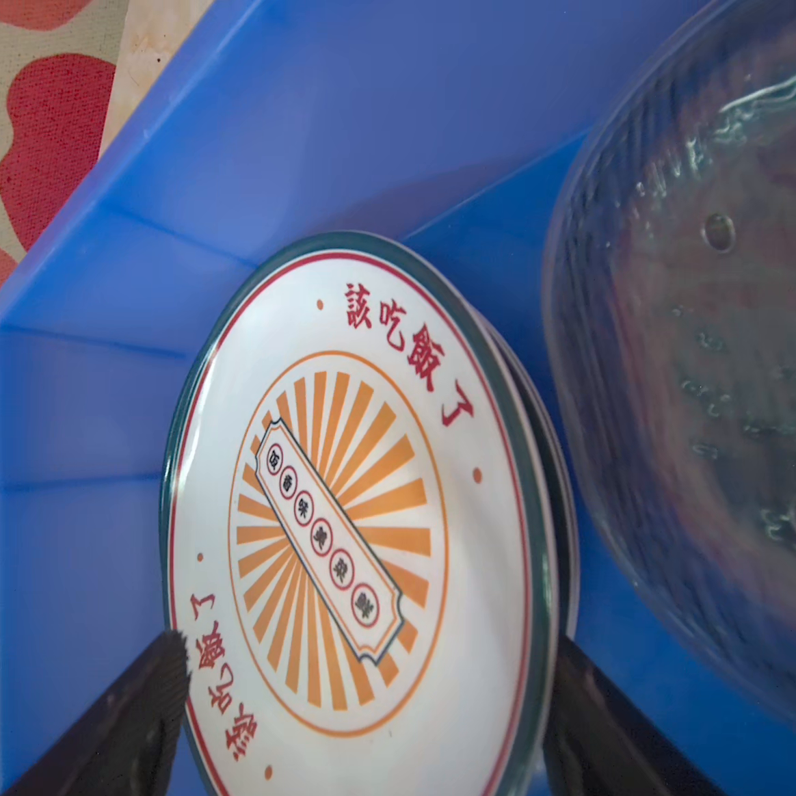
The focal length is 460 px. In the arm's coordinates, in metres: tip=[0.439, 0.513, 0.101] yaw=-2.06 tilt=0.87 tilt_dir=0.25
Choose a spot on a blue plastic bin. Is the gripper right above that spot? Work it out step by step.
Blue plastic bin: at (397, 117)
Where the gripper would land: (425, 613)
Offset right in the picture ~ 0.003 m
Offset up in the picture ~ 0.120 m
Picture right, in the arm's axes = (cos(yaw), sin(yaw)) = (cos(-2.06), sin(-2.06)) = (-0.470, -0.883)
Picture up, in the arm's axes = (-sin(yaw), cos(yaw)) = (0.883, -0.470)
Move = offset right * picture right + offset up * picture up = 0.003 * (-0.470, -0.883) + 0.120 * (0.883, -0.470) = (0.105, -0.059) m
New position = tip + move = (0.439, 0.513) + (0.105, -0.059) = (0.544, 0.454) m
Distance to move = sqrt(0.105**2 + (-0.059)**2) = 0.120 m
Lined up (within 0.02 m)? 0.120 >= 0.02, so no
